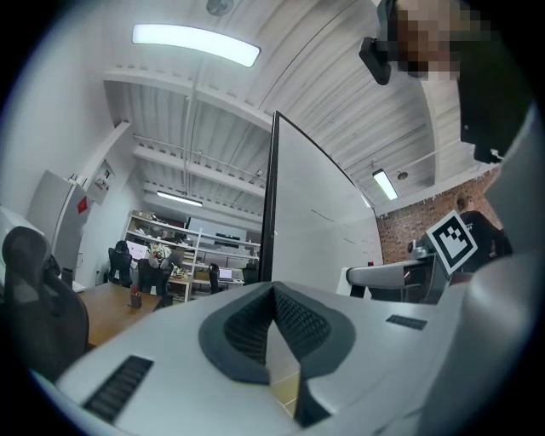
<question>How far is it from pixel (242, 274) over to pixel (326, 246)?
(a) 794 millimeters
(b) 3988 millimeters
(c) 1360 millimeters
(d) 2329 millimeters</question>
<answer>(b) 3988 millimeters</answer>
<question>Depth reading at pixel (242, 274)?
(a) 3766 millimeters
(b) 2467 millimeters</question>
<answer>(a) 3766 millimeters</answer>
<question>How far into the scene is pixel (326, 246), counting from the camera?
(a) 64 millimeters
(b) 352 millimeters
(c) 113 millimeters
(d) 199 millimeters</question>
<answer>(b) 352 millimeters</answer>
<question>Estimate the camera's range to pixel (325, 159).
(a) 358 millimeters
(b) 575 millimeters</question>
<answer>(b) 575 millimeters</answer>
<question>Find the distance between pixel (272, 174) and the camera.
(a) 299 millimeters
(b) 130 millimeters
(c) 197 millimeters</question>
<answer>(a) 299 millimeters</answer>
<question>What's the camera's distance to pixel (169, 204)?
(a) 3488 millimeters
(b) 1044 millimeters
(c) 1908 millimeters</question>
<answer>(a) 3488 millimeters</answer>
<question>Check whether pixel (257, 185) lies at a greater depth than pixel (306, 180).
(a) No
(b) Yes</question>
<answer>(b) Yes</answer>
